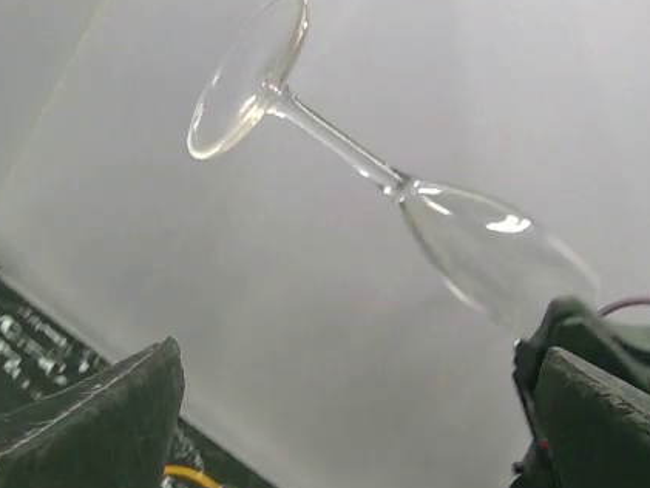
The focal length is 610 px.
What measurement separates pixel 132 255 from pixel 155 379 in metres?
0.767

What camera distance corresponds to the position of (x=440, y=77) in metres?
0.660

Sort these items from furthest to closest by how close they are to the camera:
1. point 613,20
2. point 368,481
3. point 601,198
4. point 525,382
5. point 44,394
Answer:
1. point 368,481
2. point 44,394
3. point 601,198
4. point 613,20
5. point 525,382

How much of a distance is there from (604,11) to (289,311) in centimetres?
51.3

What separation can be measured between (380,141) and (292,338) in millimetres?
303

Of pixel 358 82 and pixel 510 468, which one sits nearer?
pixel 358 82

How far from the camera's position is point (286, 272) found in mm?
809

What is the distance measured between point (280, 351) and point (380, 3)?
465 millimetres

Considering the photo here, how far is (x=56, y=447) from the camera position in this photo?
9.0 cm

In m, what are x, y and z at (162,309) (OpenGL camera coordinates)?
(-0.229, -0.094, -0.873)

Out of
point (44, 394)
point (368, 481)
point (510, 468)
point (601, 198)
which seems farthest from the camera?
point (368, 481)

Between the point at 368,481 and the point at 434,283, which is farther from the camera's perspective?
the point at 368,481

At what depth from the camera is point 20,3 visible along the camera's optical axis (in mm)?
668

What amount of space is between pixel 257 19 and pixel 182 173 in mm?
225

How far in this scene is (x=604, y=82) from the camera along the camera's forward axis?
61.9 centimetres

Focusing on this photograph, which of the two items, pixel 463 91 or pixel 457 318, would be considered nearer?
pixel 463 91

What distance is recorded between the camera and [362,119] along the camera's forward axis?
700 mm

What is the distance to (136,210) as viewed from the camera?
840mm

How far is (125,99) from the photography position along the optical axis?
0.799 meters

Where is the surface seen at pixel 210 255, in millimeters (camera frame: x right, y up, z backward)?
(-153, -16, -830)

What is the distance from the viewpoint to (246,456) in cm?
87.4

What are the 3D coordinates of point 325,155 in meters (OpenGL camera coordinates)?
(0.001, 0.107, -0.745)

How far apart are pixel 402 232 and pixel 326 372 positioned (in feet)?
0.769
